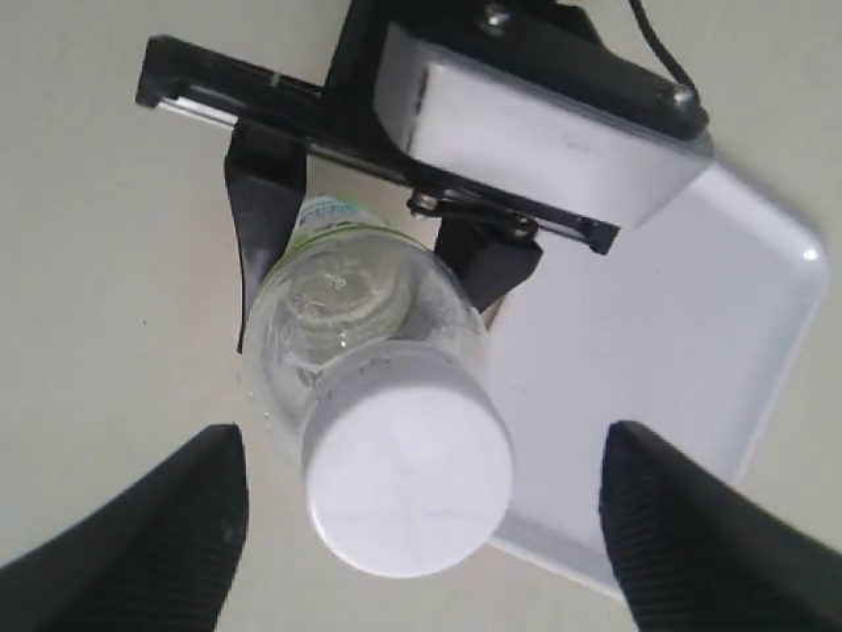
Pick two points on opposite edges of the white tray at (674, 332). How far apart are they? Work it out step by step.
Actual size ≈ 26.8 cm
Edge pixels: (541, 564), (722, 169)
Size in pixels = sqrt((722 - 541)^2 + (564 - 169)^2) = 434 px
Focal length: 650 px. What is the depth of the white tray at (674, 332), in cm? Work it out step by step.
Distance = focal length * actual size / size in pixels = 650 * 26.8 / 434 = 40.1 cm
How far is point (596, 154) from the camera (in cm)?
13.8
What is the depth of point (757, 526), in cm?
8.2
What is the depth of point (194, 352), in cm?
32.0
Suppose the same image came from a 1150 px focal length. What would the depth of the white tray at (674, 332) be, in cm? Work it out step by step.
Distance = focal length * actual size / size in pixels = 1150 * 26.8 / 434 = 71.0 cm
